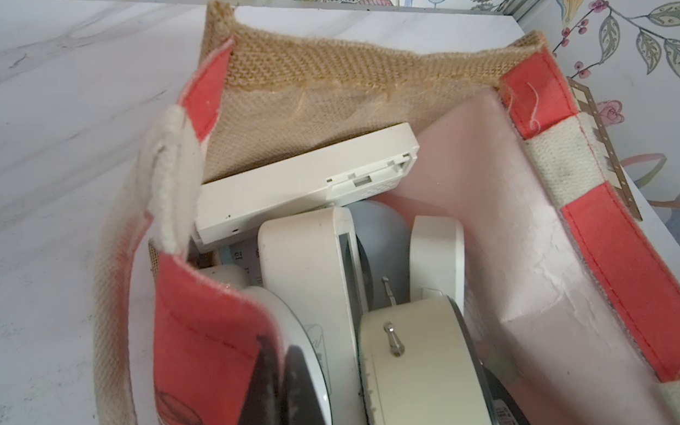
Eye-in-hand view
Input: distance from the surface at 373,132 to the surface at 292,368?
[A] 0.08 m
[B] 0.34 m
[C] 0.16 m
[D] 0.04 m
Output: [C] 0.16 m
Input: distance from the surface at 479,308 to the surface at 353,161?
[A] 0.30 m
[B] 0.19 m
[C] 0.12 m
Output: [C] 0.12 m
Input: distance from the surface at 626,58 to the surface at 25,46?
[A] 3.70 m
[B] 1.81 m
[C] 0.88 m
Output: [C] 0.88 m
